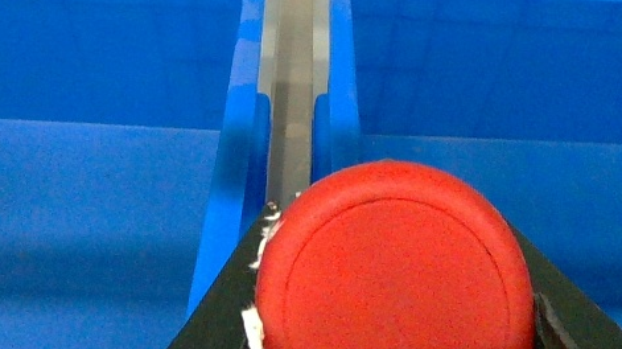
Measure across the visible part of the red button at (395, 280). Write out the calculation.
Actual size ≈ 3.6 cm
Edges: (256, 280), (530, 280)
Apparent size = 530 - 256 = 274 px
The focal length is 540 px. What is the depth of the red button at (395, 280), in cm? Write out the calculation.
Depth = focal length · actual size / apparent size = 540 · 3.6 / 274 = 7.1 cm
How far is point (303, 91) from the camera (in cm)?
49.4
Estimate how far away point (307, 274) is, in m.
0.068
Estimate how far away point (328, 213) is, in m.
0.069
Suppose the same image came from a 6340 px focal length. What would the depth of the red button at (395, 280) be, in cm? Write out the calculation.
Depth = focal length · actual size / apparent size = 6340 · 3.6 / 274 = 83.3 cm
